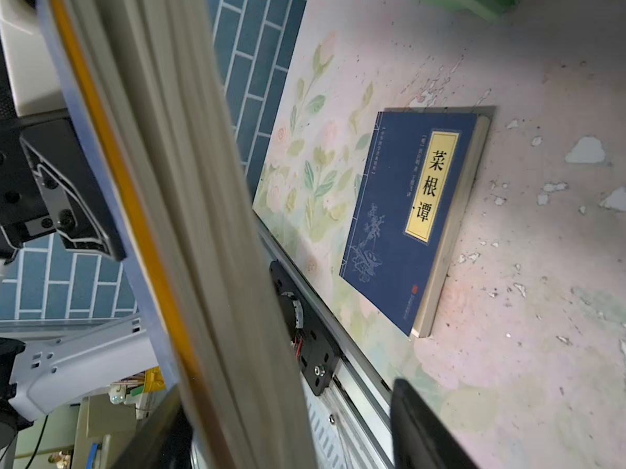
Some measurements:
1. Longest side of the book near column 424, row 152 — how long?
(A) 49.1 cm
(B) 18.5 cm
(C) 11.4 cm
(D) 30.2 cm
B
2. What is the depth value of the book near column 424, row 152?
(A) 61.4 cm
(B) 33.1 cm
B
